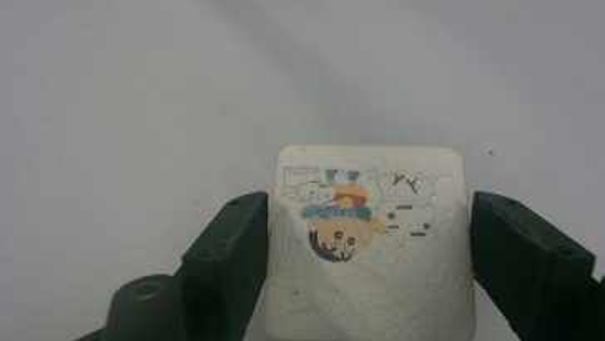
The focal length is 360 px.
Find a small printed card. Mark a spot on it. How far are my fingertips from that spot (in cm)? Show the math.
Where the fingertips would meet: pixel (367, 217), depth ≈ 11.2 cm
Small printed card: pixel (369, 283), depth ≈ 8.5 cm
Ahead = object depth − fingertip depth = 8.5 − 11.2 = -2.7 cm
Right of the fingertips ≈ -0.1 cm
Down from the fingertips ≈ 1.4 cm
Straight-line distance = √(ahead² + right² + down²) = √((-2.7)² + (-0.1)² + 1.4²) = 3.0 cm
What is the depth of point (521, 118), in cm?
16.3
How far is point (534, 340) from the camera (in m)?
0.069
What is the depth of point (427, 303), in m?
0.084
